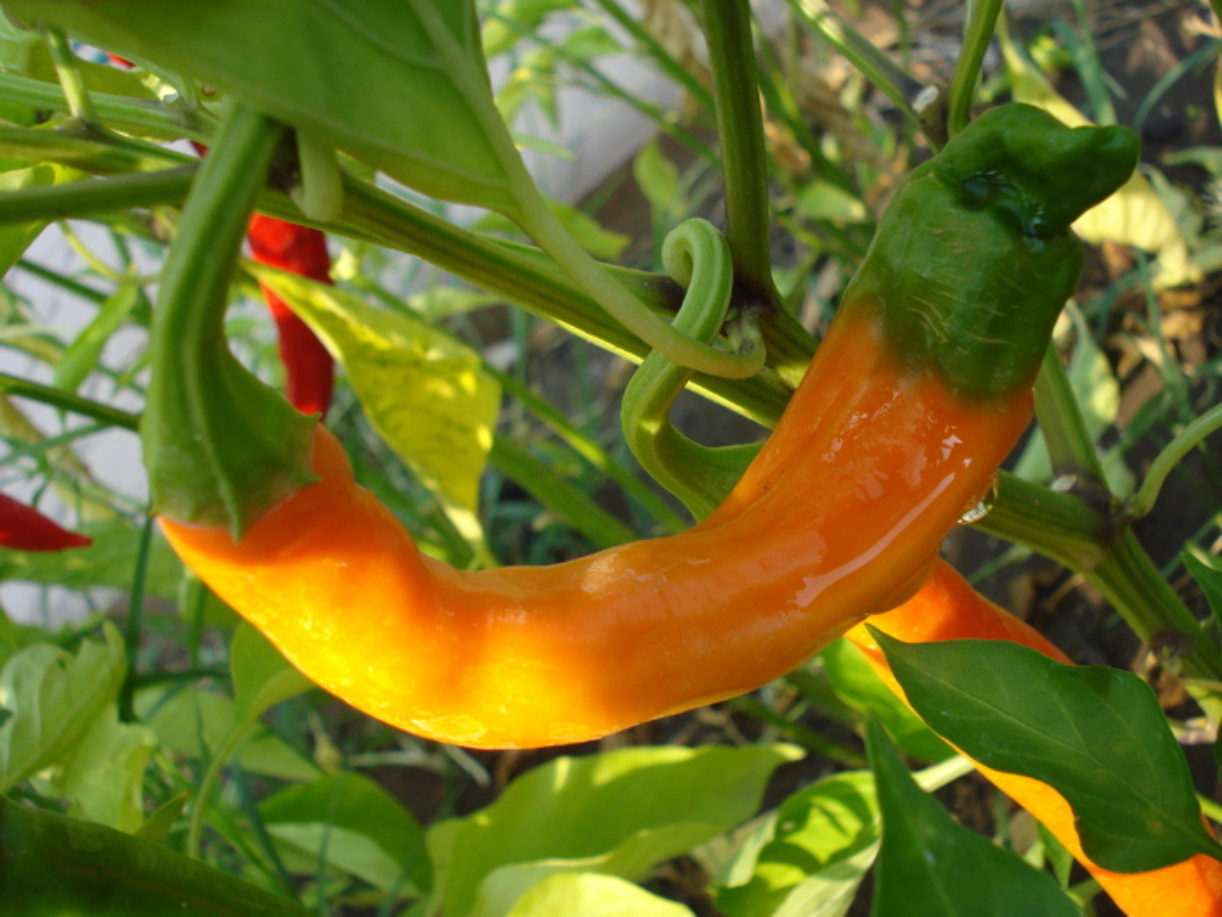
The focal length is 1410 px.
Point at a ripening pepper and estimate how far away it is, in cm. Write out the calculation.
Location: (718, 575)
Opposite edges: (278, 645), (1130, 170)
Apparent span = √((1130 − 278)² + (645 − 170)²) = 975 px
Actual span ≈ 12.3 cm
Depth = focal length × actual span ÷ apparent span = 1410 × 12.3 ÷ 975 = 17.8 cm
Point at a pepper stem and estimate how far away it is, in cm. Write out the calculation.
Location: (198, 369)
Opposite edges: (215, 526), (233, 107)
Apparent span = √((233 − 215)² + (526 − 107)²) = 419 px
Actual span ≈ 4.6 cm
Depth = focal length × actual span ÷ apparent span = 1410 × 4.6 ÷ 419 = 15.5 cm
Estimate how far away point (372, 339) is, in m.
0.24
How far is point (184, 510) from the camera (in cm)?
16.0
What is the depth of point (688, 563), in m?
0.18
